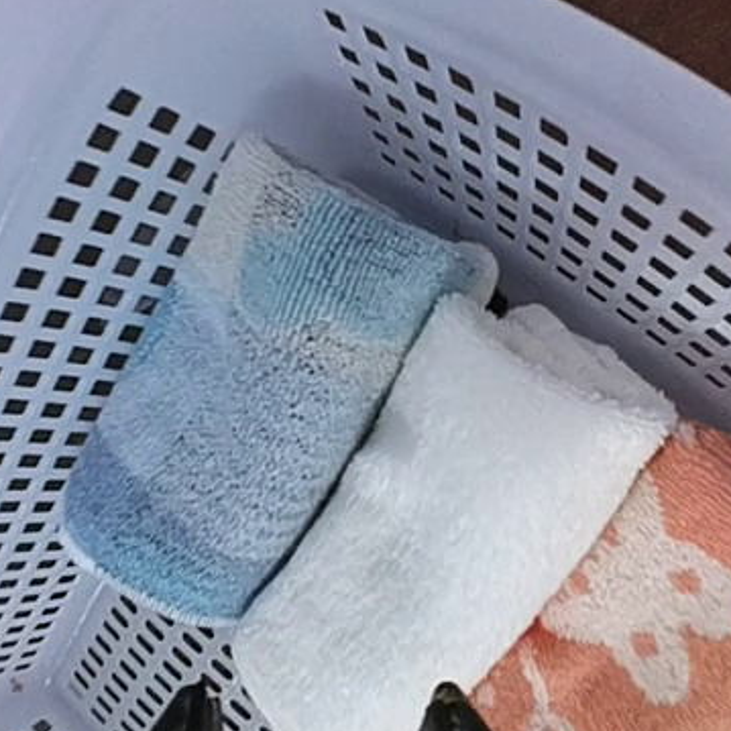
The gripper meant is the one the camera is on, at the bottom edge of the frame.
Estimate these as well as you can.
[INFO] fingertip move to the cloth at <508, 446>: right by 1.5 in, up by 0.6 in, forward by 2.0 in
[INFO] the white basket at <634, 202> L-R distance from jaws: right by 2.3 in
[INFO] the white basket approach depth from the jaw tips: 2.2 in
